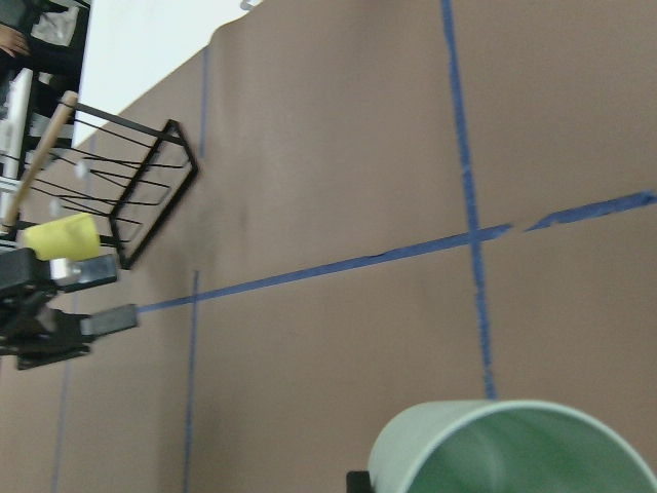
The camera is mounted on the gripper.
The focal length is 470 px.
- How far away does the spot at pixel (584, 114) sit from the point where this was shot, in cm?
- roughly 35.2 cm
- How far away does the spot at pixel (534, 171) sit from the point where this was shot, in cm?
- roughly 36.9 cm
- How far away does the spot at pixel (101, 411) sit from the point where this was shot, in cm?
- roughly 75.0 cm
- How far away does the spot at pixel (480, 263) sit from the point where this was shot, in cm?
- roughly 38.4 cm
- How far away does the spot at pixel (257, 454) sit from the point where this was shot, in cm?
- roughly 51.2 cm
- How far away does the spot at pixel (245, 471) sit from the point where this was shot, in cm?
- roughly 51.9 cm
